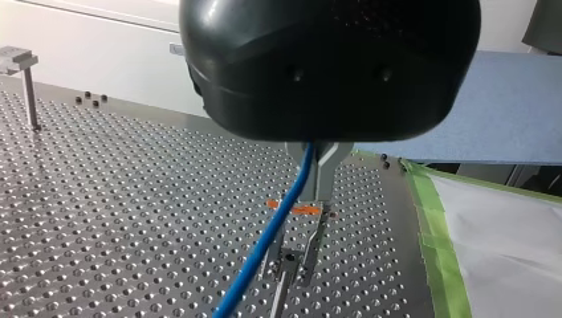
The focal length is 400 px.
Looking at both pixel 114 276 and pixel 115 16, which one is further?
pixel 115 16

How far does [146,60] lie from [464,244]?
97.0 centimetres

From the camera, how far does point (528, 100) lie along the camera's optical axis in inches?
33.34

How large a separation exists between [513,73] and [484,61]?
79 mm

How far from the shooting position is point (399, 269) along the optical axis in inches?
17.84

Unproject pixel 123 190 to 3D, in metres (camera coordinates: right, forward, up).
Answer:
(-0.197, 0.492, -0.023)

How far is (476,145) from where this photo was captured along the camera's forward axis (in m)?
0.734

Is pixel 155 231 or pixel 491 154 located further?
pixel 491 154

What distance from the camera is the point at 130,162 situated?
1.796ft

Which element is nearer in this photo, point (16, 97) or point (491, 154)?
point (16, 97)

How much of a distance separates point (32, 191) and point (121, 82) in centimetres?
79.8

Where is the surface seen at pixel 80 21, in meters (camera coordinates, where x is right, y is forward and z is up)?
(-0.561, 1.104, 0.409)

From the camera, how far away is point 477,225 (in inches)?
22.51

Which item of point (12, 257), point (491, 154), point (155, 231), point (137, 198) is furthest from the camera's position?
point (491, 154)

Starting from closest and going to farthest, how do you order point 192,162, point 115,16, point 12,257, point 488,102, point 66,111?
point 12,257 < point 192,162 < point 66,111 < point 488,102 < point 115,16

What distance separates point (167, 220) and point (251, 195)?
118 millimetres

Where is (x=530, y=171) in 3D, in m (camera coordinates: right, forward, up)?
(0.700, 1.154, 0.000)

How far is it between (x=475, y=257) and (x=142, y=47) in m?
0.998

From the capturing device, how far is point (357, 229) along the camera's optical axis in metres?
0.505

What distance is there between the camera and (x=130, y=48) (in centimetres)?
113.0

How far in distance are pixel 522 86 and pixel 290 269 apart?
2.824 feet

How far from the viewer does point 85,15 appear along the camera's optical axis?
109.4cm

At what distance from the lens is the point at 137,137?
0.609 metres
